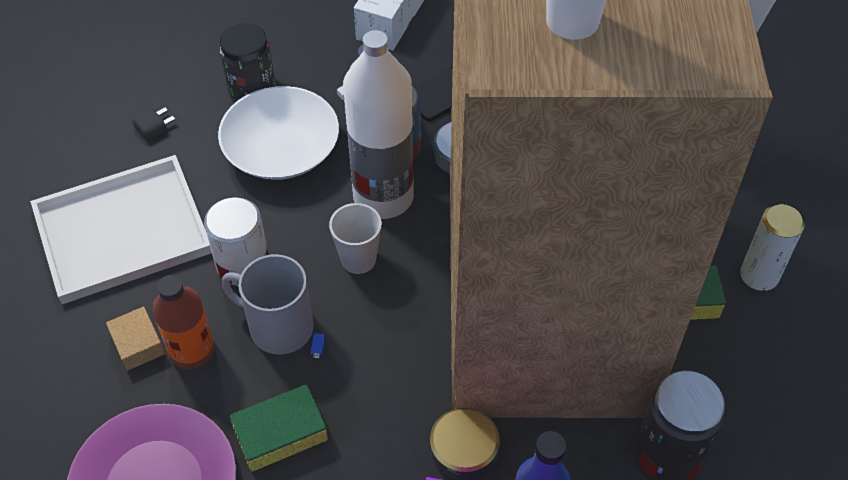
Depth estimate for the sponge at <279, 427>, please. Around 1.35 m.
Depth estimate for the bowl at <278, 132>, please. Around 1.67 m.
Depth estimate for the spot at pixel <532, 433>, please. Around 1.39 m.
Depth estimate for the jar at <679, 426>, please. Around 1.22 m.
